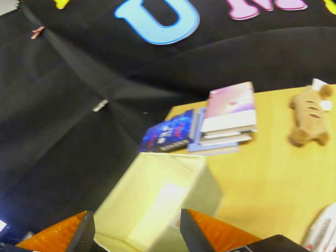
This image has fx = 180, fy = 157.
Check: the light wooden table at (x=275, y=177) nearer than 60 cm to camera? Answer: yes
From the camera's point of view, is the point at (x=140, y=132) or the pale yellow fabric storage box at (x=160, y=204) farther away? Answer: The point at (x=140, y=132) is further away.
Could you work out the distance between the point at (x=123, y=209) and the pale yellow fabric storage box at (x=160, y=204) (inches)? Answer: 4.6 in
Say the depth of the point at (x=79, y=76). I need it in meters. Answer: That's 1.037 m.
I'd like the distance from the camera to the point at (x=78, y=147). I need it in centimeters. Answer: Somewhere near 95.9 cm.
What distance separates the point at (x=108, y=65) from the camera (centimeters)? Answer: Close to 93.0 cm.
